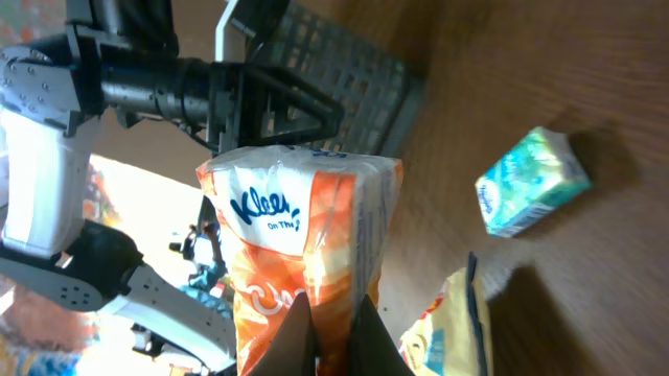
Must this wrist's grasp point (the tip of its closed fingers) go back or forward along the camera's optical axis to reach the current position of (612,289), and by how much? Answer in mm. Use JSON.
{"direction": "forward", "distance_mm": 97}

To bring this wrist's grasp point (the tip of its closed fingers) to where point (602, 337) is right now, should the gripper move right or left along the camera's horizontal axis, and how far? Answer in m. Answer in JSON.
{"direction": "right", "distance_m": 0.152}

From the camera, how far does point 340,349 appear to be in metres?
0.080

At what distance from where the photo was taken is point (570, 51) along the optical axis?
279 mm

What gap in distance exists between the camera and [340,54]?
1.650ft

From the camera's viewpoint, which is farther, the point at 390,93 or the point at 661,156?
the point at 390,93

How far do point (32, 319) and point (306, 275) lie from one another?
349.4 cm

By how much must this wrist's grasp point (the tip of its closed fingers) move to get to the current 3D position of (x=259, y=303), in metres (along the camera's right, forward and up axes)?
(-0.021, 0.006, 0.000)

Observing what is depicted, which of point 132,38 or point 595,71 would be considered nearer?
point 595,71

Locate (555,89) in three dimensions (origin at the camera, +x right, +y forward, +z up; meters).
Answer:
(0.187, 0.281, 0.082)

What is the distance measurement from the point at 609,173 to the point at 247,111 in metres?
0.248

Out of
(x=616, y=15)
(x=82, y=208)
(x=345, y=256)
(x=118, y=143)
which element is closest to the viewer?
(x=345, y=256)

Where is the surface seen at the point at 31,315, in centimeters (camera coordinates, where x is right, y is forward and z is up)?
(-227.4, 255.3, -98.1)

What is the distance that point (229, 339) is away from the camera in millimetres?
504

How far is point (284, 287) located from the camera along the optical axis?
9.4 centimetres

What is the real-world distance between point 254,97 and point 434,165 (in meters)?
0.272

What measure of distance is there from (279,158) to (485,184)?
242 mm

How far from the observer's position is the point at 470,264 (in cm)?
27.0

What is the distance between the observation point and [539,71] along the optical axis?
305 mm

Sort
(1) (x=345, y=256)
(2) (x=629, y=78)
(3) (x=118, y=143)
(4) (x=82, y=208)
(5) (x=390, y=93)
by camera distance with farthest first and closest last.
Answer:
(3) (x=118, y=143)
(5) (x=390, y=93)
(4) (x=82, y=208)
(2) (x=629, y=78)
(1) (x=345, y=256)

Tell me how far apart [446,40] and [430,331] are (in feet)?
1.488

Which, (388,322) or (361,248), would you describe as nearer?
(361,248)

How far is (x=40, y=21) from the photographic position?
2.150 metres

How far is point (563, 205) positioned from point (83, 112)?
1.280 ft

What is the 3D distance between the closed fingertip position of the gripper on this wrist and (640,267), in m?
0.189

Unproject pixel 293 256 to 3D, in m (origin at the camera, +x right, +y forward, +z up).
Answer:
(-0.010, 0.089, -0.018)

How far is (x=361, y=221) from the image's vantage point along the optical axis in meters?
0.079
